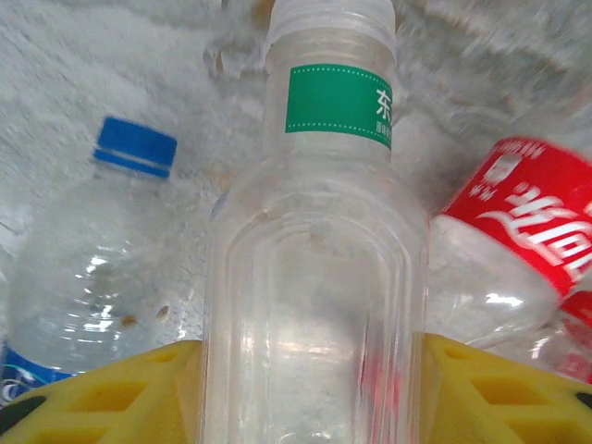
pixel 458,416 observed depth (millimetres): 66
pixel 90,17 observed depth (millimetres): 174
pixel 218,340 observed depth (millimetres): 81
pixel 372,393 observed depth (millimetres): 79
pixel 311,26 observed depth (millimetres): 95
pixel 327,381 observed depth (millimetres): 78
